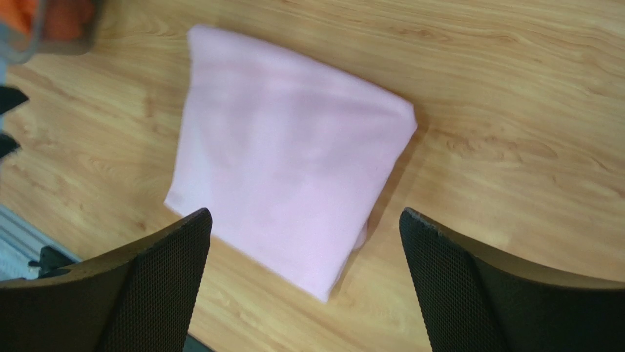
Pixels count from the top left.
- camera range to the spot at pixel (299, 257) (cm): 32
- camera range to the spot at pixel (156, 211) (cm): 43
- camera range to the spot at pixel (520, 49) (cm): 25
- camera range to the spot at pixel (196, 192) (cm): 36
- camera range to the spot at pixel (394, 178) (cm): 30
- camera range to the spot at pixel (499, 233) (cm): 27
